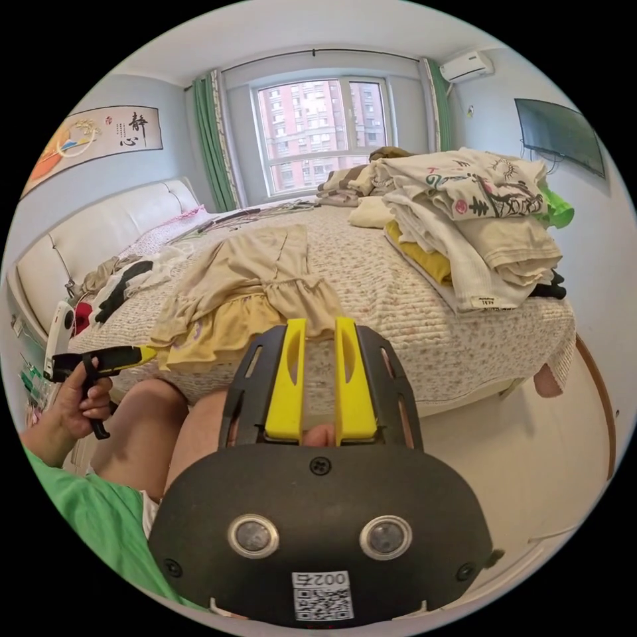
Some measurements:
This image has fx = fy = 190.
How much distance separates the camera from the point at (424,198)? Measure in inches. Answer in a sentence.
Along the camera's viewing axis, the point at (424,198) is 11.0 inches out.
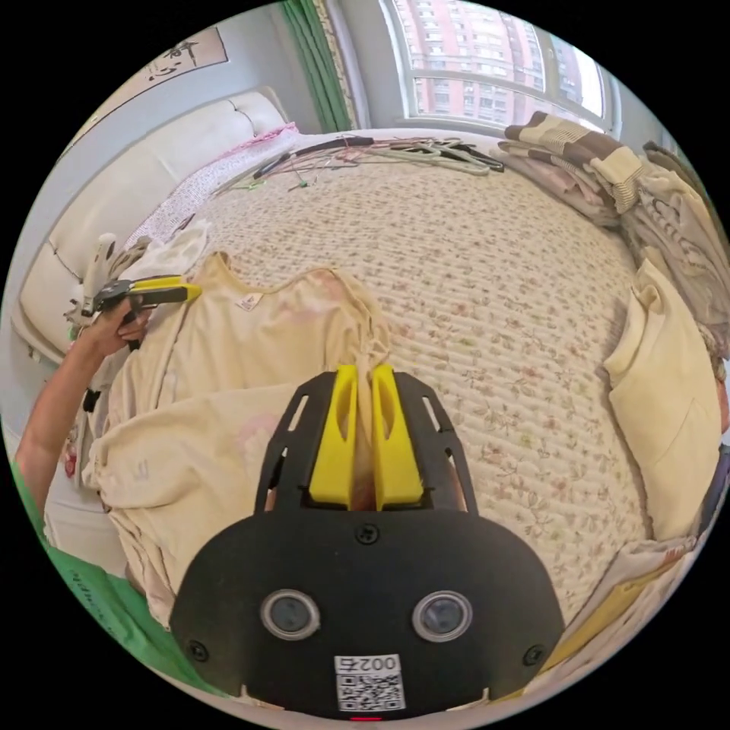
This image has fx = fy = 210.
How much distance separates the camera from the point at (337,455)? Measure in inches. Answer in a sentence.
Along the camera's viewing axis, the point at (337,455) is 2.8 inches out.
